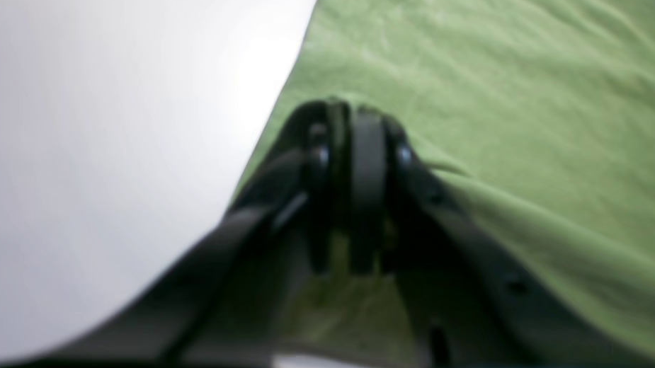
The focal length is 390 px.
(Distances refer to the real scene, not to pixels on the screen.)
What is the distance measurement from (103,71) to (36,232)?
0.252 feet

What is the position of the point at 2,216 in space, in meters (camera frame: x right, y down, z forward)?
(-0.131, 0.013, 0.162)

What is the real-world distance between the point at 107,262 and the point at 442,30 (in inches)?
8.75

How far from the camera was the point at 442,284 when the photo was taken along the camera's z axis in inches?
3.03

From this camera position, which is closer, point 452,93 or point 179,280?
point 179,280

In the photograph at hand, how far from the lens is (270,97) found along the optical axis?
0.203m

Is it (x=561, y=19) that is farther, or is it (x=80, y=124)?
(x=561, y=19)

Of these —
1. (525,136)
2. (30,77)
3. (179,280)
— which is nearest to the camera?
(179,280)

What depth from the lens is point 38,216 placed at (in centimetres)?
16.5

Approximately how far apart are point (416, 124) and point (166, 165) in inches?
5.30

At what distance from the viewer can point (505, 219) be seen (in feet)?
0.691

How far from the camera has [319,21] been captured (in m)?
0.218

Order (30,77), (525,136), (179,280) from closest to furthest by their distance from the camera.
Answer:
(179,280) < (30,77) < (525,136)

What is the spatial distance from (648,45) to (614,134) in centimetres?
10.3

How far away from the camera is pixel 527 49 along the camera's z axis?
251 millimetres

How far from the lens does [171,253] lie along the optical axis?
174 millimetres

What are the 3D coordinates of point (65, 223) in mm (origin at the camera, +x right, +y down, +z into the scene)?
(-109, 16, 167)

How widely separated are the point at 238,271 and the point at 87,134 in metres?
0.147

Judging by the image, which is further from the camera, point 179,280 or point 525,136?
point 525,136

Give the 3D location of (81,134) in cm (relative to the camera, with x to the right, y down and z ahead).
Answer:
(-10.9, -2.3, 17.6)

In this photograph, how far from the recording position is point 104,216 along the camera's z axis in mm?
171

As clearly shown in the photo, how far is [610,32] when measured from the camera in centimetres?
28.1

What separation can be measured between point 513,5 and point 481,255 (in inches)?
10.07
